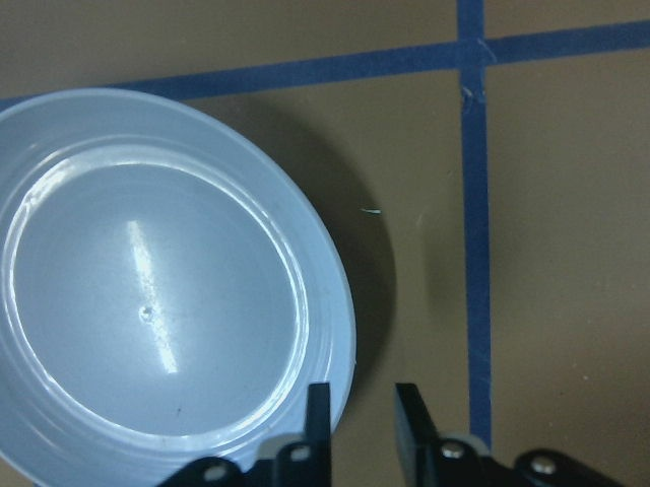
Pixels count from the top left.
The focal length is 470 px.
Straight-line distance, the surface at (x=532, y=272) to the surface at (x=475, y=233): 29 mm.
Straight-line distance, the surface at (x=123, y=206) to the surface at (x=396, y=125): 127 mm.
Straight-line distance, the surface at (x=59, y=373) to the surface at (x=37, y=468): 48 mm.
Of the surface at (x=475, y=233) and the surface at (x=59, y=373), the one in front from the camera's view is the surface at (x=475, y=233).
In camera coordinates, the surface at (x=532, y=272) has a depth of 200 mm.
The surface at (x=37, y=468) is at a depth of 234 mm.
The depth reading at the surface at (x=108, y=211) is 216 mm.
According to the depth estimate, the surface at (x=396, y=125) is 193 mm from the camera.
